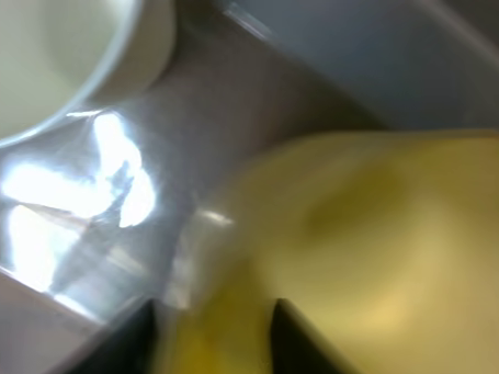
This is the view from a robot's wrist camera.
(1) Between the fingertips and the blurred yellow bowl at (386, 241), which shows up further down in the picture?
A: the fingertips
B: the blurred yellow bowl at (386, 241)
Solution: A
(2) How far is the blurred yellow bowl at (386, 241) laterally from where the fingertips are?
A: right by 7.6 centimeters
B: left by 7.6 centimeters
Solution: A
